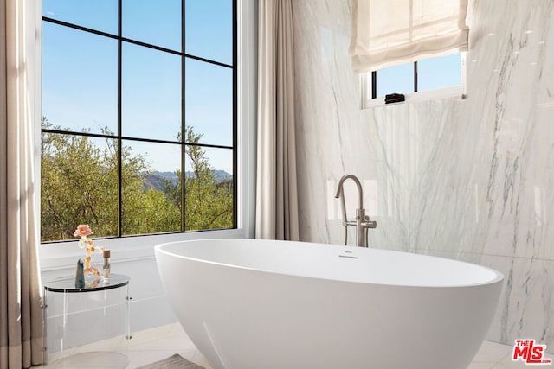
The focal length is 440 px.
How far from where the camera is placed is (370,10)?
299 cm

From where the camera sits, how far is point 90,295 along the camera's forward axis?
2.16 metres

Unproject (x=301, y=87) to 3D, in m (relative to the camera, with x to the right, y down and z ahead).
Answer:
(0.19, -0.76, 3.44)

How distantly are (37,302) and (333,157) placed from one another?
6.80ft

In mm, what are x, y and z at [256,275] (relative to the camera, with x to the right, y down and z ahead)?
(-77, 346, 1659)

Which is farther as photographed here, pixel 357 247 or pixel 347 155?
pixel 347 155

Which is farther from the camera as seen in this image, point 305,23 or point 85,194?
point 85,194

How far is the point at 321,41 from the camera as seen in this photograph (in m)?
3.32

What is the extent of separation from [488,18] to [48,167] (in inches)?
210

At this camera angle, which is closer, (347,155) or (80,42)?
(347,155)

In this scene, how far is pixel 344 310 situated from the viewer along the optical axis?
1494mm

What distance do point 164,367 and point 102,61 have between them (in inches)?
178

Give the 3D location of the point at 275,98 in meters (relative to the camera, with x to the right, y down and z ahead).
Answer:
(-0.01, -0.65, 3.33)

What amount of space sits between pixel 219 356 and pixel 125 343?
66 centimetres

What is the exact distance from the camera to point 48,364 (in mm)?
2152

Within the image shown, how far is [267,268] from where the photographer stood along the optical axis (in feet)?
8.66

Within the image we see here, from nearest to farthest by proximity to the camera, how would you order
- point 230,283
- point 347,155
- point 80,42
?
point 230,283, point 347,155, point 80,42

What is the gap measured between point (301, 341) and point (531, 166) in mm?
1604

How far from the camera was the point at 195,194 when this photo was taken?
21.7 feet

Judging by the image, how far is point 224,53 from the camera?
674 centimetres

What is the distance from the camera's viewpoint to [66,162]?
5688 mm

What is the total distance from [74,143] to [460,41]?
4.84 meters

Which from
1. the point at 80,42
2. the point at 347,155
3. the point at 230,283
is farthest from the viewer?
the point at 80,42
